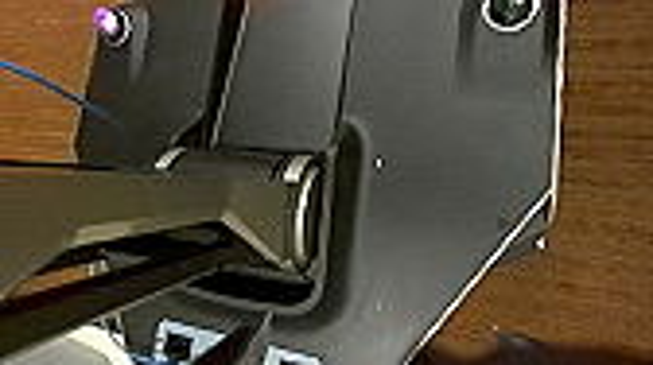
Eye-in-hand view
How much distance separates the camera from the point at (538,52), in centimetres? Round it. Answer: 37
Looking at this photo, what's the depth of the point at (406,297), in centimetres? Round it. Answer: 36
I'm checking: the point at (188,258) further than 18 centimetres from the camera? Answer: yes
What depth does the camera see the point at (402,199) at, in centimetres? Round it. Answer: 38
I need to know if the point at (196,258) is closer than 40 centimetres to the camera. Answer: yes
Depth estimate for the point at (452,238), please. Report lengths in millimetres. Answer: 363
